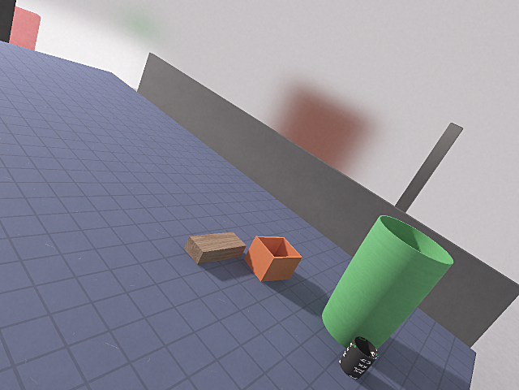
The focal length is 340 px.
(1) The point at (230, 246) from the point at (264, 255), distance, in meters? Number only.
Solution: 0.057
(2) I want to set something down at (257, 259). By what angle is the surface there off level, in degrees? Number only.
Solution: 90
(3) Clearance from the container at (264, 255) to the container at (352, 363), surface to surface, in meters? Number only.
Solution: 0.154
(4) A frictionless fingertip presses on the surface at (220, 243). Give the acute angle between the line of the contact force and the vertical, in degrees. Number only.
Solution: 0
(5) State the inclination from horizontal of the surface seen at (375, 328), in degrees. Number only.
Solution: 86
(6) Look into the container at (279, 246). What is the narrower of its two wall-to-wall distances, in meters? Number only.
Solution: 0.050
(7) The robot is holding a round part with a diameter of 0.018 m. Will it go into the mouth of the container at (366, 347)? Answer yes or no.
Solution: yes
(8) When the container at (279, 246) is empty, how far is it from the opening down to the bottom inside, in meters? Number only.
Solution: 0.046
